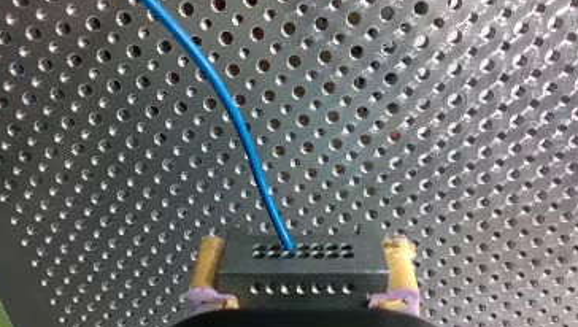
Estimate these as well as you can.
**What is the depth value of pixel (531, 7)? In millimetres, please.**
289

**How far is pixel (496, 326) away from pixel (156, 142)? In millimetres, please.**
310

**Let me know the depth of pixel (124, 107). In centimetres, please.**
32.6

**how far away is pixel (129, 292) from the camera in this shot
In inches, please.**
15.5

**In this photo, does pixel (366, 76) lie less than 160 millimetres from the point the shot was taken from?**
nope

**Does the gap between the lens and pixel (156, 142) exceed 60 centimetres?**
nope

